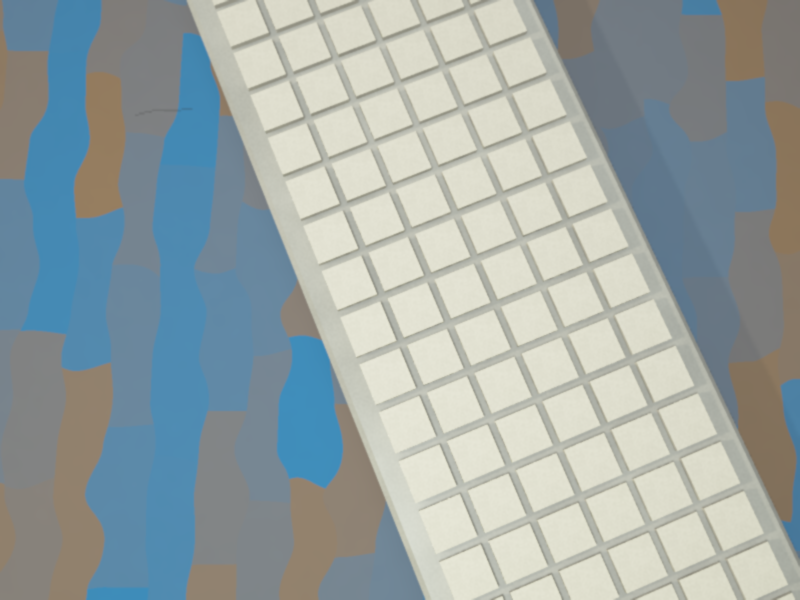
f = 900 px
### Is point (210, 36) nearer than 70 cm to the camera or not?
Options: Yes | No
Yes

### Estimate the distance between the camera and point (338, 167).
Options: 22 cm | 34 cm
34 cm

### What depth would a depth sensor at the camera report for point (551, 35)?
Options: 10 cm | 19 cm | 37 cm | 73 cm
37 cm

### How far is point (461, 388) from where the picture was taken?
Options: 33 cm | 19 cm
33 cm

### What's the distance from my viewpoint to point (649, 189)?
Options: 73 cm | 36 cm
36 cm

### Work out how far point (62, 264) is from the camera's viewpoint.
Options: 25 cm | 35 cm
35 cm

